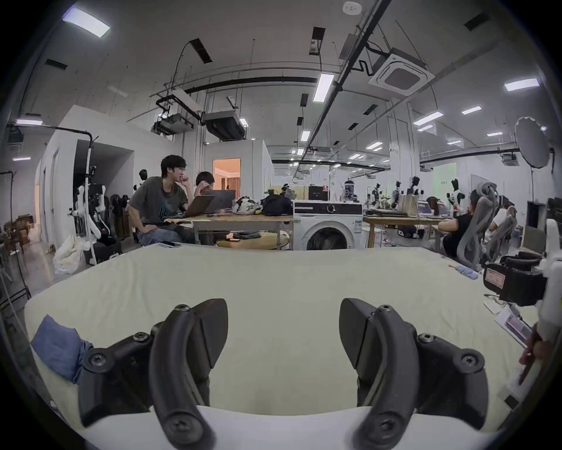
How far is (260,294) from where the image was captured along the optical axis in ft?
1.673

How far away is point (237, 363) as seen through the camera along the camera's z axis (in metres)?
0.242

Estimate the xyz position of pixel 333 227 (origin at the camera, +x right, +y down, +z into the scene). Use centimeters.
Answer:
(42.1, 1.3, 129.6)

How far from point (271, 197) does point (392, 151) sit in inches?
265.98

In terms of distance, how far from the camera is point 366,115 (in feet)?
20.973

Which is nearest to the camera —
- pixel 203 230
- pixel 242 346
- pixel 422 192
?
pixel 242 346

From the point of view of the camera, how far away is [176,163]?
1.207 meters

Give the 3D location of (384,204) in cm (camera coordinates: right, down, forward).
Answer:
(395.0, -79.5, 560.4)

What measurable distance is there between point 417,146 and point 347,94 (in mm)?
3528

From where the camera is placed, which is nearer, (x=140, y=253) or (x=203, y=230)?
(x=140, y=253)

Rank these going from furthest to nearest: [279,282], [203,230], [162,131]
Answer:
[162,131], [203,230], [279,282]

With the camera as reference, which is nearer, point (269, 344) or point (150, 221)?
point (269, 344)

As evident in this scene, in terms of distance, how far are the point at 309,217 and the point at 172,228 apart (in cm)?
115.7

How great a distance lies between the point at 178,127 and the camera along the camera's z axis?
427.4cm

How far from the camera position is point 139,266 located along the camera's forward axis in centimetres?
59.1

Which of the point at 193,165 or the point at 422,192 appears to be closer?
the point at 422,192

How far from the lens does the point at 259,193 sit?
616.1 centimetres

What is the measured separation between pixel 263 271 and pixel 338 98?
296.33 inches

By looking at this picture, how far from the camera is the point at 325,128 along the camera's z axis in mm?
7740

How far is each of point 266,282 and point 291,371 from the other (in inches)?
14.93

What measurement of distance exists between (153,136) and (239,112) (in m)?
4.017

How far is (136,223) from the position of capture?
108.4cm

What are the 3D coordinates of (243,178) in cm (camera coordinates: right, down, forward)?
(-142.1, -176.3, 598.8)
